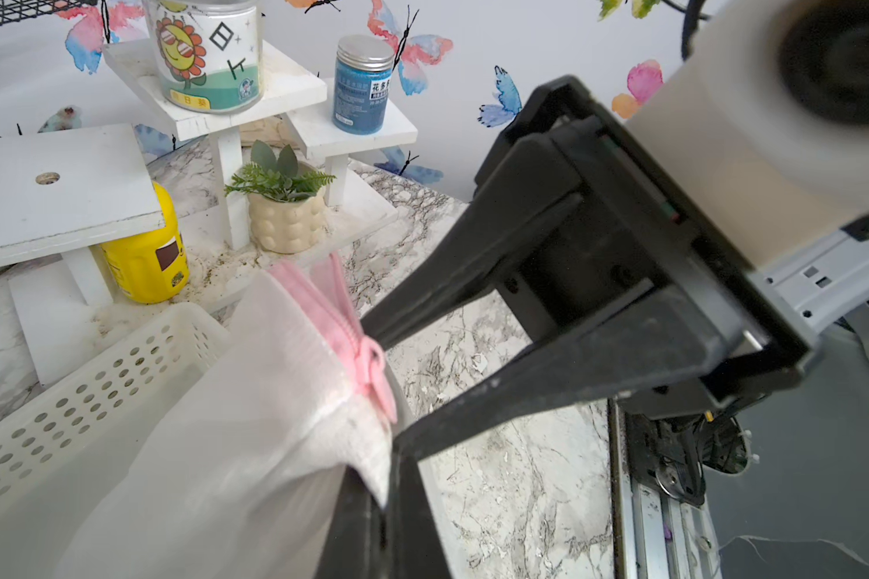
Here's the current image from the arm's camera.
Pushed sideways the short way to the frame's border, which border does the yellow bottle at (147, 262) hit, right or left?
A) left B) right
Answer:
A
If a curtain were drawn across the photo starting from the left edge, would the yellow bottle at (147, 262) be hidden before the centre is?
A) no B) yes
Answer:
B
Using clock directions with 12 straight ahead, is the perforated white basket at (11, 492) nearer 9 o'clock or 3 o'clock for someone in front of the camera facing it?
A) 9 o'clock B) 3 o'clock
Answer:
B
